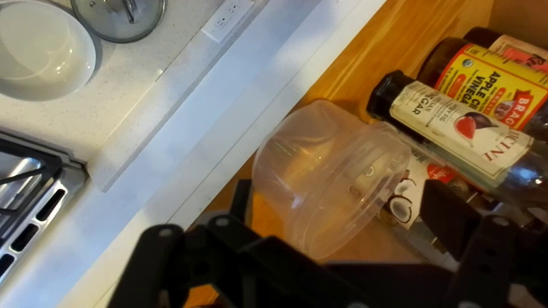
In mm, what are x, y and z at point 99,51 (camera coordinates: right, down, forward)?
(-338, -197, 599)

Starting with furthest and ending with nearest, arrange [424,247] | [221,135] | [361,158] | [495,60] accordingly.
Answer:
[424,247] > [495,60] > [221,135] > [361,158]

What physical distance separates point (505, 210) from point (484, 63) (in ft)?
0.513

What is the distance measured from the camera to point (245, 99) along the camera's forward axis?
0.255m

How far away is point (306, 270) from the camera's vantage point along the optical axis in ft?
0.272

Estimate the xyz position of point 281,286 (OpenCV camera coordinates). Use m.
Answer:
(0.001, 0.034, 0.080)

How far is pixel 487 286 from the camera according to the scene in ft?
0.246

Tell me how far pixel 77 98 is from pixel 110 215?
262 mm

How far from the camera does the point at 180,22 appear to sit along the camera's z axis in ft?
2.304

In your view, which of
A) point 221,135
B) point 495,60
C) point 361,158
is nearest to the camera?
point 361,158

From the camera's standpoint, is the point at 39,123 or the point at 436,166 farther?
the point at 39,123

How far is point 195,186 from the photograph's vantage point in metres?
0.245

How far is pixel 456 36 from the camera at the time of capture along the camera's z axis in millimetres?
368

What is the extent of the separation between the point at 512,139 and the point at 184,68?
0.653 metres

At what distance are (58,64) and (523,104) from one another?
2.266 feet

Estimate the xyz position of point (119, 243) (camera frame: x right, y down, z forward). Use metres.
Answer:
(-0.126, 0.071, 0.252)

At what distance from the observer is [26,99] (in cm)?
54.7

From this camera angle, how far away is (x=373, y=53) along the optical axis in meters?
0.268

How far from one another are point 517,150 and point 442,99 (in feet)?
0.235

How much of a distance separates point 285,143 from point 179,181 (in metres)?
0.094

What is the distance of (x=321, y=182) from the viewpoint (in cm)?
21.2

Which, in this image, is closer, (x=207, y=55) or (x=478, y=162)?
(x=478, y=162)

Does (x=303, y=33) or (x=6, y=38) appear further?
(x=6, y=38)
